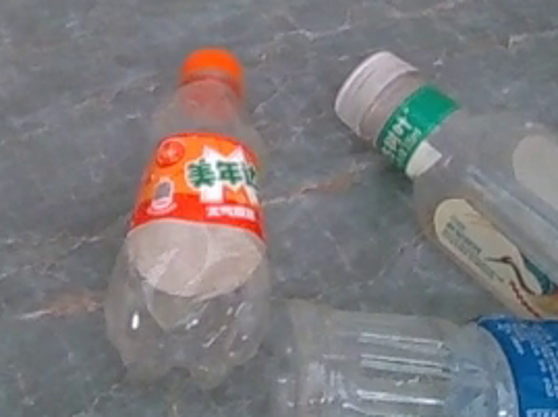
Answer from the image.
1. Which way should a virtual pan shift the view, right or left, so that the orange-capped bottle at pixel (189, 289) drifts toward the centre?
left
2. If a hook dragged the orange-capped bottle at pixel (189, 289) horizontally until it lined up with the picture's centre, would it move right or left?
right
